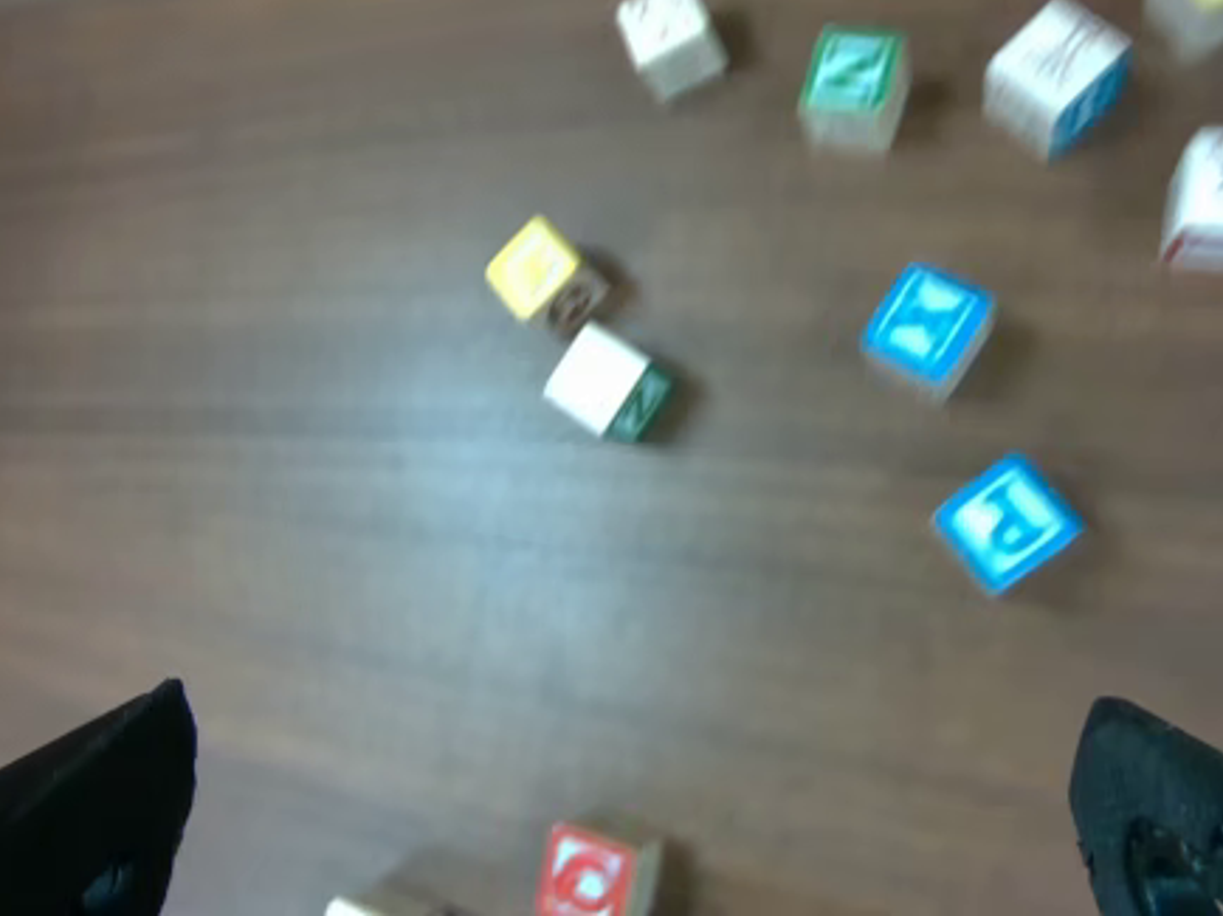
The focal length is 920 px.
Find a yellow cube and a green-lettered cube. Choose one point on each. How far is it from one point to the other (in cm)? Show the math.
Yellow cube: pixel (545, 280), depth ~ 34.6 cm
Green-lettered cube: pixel (858, 80), depth ~ 31.7 cm
Offset in the image plane ~ 13.0 cm
Depth offset = 34.6 - 31.7 = 2.9 cm
Distance = sqrt(offset in the image plane**2 + depth offset**2) = sqrt(13.0**2 + 2.9**2) = 13.3 cm
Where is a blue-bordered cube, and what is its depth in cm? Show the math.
Pixel: (1010, 522)
Edges: (963, 559), (1049, 491)
Apparent size = sqrt((1049 - 963)**2 + (559 - 491)**2) = 110 px
True size ~ 3.2 cm
Depth = focal length * true size / apparent size = 920 * 3.2 / 110 = 26.8 cm
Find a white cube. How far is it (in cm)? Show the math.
Pixel: (663, 18)
Edges: (629, 56), (708, 18)
Apparent size = sqrt((708 - 629)**2 + (56 - 18)**2) = 88 px
True size ~ 3.3 cm
Depth = focal length * true size / apparent size = 920 * 3.3 / 88 = 34.5 cm
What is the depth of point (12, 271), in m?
0.509
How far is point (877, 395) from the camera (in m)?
0.322
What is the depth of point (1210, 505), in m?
0.279
